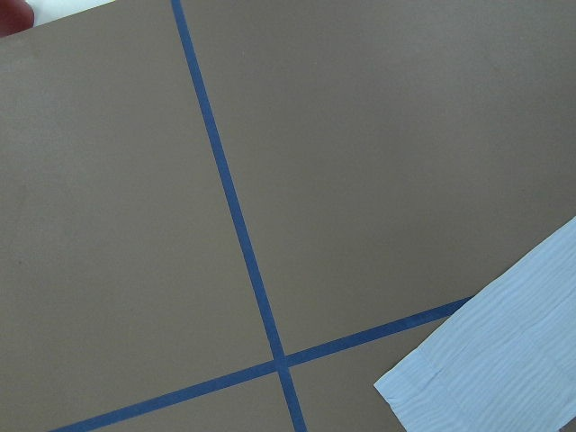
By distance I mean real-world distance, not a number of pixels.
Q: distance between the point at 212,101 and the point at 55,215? I'd say 18.6 centimeters.
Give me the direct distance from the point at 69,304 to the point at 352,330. Close to 25.7 centimeters.
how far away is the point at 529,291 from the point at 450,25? Roughly 26.4 centimeters.
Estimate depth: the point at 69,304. Approximately 38.2 centimeters.
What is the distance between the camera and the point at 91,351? Somewhere near 37.4 centimeters.
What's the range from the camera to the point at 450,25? Close to 41.4 centimeters.
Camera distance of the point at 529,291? 36.4 centimeters.
